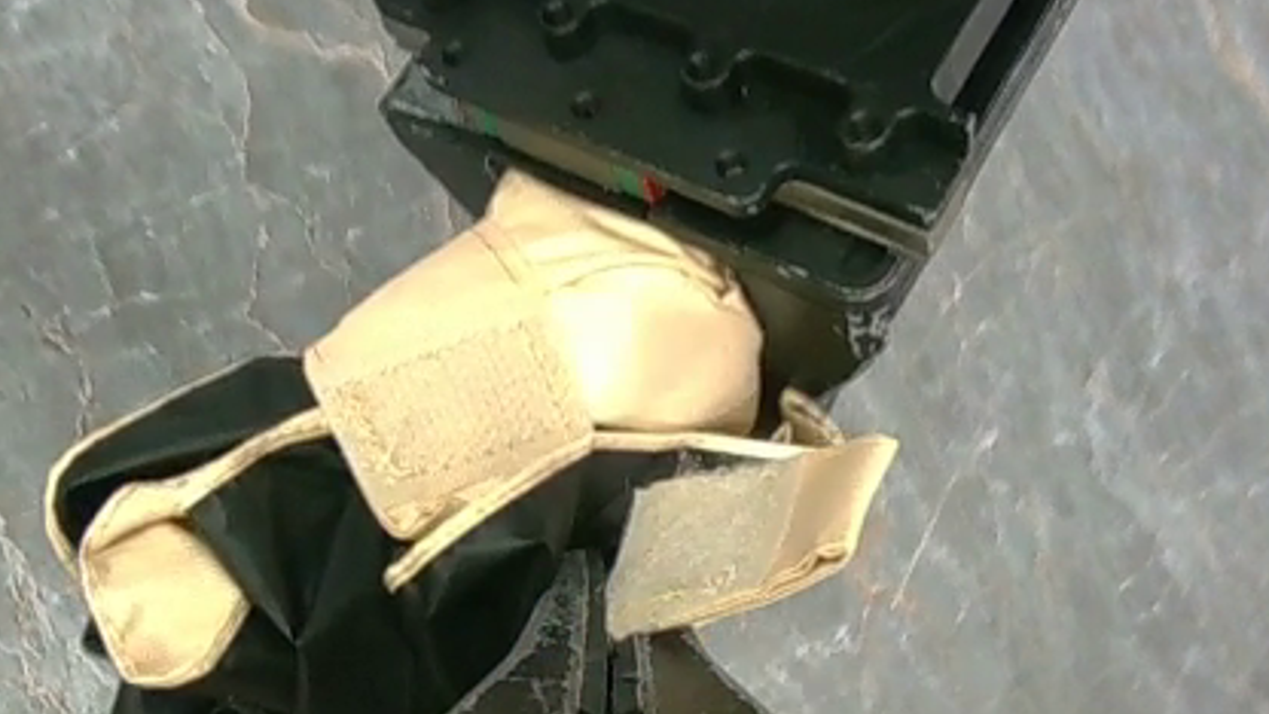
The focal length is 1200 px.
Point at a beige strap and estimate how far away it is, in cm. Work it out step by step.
Location: (724, 544)
Edge pixels: (613, 567), (864, 513)
Size in the image = sqrt((864 - 613)^2 + (567 - 513)^2) = 257 px
Physical size: about 2.8 cm
Depth = focal length * physical size / size in the image = 1200 * 2.8 / 257 = 13.1 cm
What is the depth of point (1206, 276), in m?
0.527
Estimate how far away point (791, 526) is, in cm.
12.6
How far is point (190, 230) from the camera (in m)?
0.332
